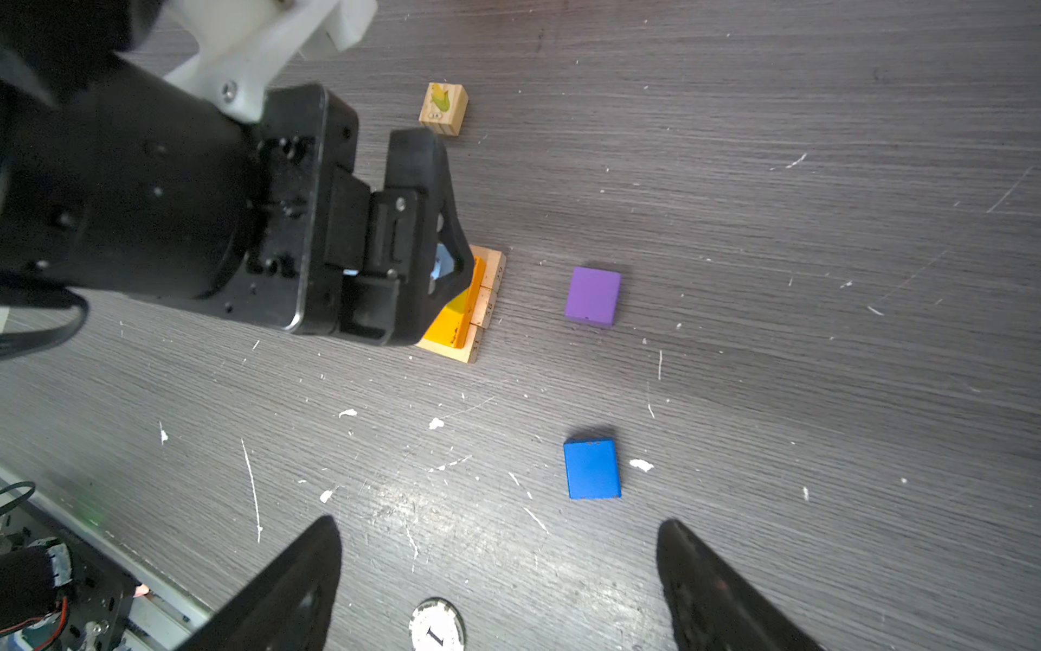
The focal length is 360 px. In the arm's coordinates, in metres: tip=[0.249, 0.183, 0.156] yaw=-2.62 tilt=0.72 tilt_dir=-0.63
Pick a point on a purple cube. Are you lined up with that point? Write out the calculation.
Purple cube: at (594, 283)
Where the gripper would land if it went straight down: (570, 458)
Error right in the picture ≈ 0.018 m
Error up in the picture ≈ 0.098 m
Picture right, in the arm's axes = (cos(yaw), sin(yaw)) = (cos(-2.62), sin(-2.62)) = (-0.867, -0.498)
Picture up, in the arm's axes = (-sin(yaw), cos(yaw)) = (0.498, -0.867)
Move = error right * picture right + error up * picture up = 0.018 * (-0.867, -0.498) + 0.098 * (0.498, -0.867) = (0.033, -0.094) m
New position = tip + move = (0.249, 0.183) + (0.033, -0.094) = (0.282, 0.089) m
Distance to move = sqrt(0.033^2 + (-0.094)^2) = 0.100 m
Lined up (within 0.02 m)? 0.100 >= 0.02, so no
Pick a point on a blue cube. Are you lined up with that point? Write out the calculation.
Blue cube: at (591, 459)
Where the gripper would land if it went straight down: (570, 458)
Error right in the picture ≈ 0.011 m
Error up in the picture ≈ -0.001 m
Picture right, in the arm's axes = (cos(yaw), sin(yaw)) = (cos(-2.62), sin(-2.62)) = (-0.867, -0.498)
Picture up, in the arm's axes = (-sin(yaw), cos(yaw)) = (0.498, -0.867)
Move = error right * picture right + error up * picture up = 0.011 * (-0.867, -0.498) + (-0.001) * (0.498, -0.867) = (-0.010, -0.005) m
New position = tip + move = (0.249, 0.183) + (-0.010, -0.005) = (0.239, 0.178) m
Distance to move = sqrt((-0.010)^2 + (-0.005)^2) = 0.011 m
Lined up (within 0.02 m)? 0.011 < 0.02, so yes
